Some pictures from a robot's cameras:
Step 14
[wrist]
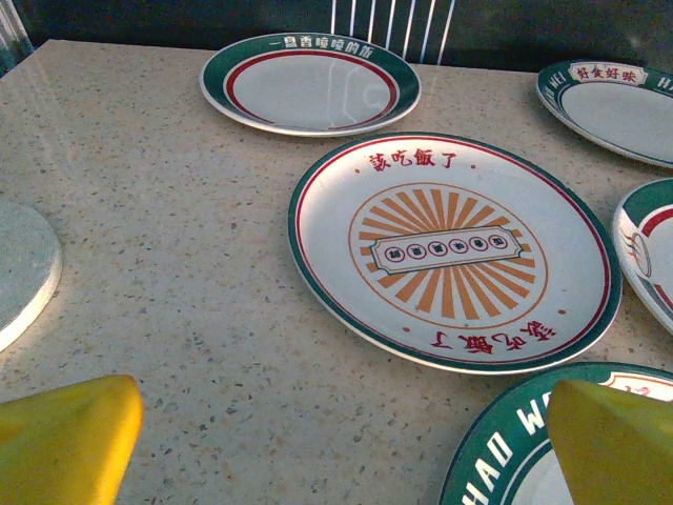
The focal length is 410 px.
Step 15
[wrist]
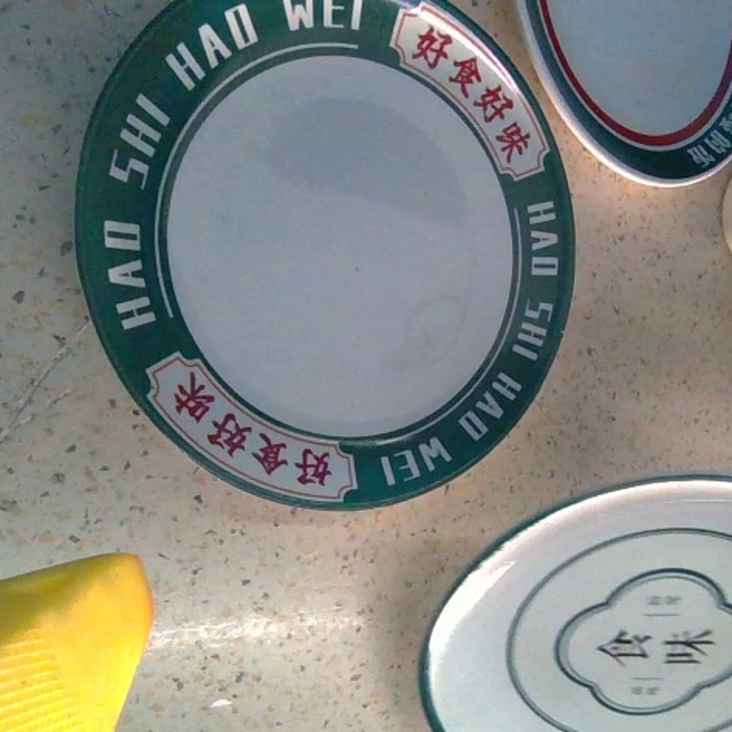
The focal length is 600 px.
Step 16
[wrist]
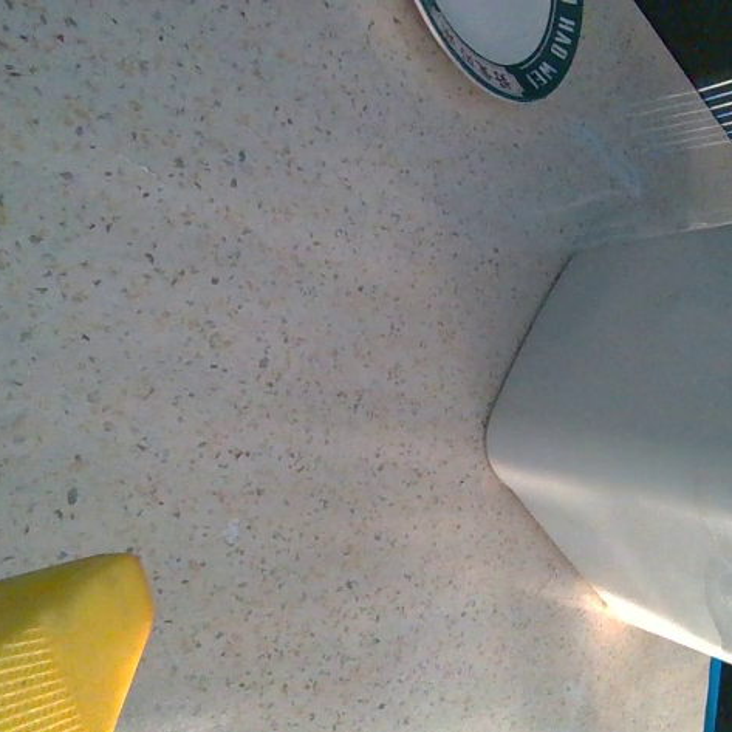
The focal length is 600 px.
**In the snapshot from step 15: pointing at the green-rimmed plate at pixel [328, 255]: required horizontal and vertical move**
left 1.6 in, then up 0.5 in

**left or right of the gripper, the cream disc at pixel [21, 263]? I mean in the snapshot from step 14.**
left

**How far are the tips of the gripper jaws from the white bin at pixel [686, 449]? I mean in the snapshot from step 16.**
~8.2 in

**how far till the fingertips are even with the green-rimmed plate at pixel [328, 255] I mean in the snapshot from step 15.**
~5.4 in

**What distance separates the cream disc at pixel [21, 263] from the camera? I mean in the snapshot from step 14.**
~8.0 in

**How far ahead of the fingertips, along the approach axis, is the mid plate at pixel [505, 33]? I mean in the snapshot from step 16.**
~13.5 in

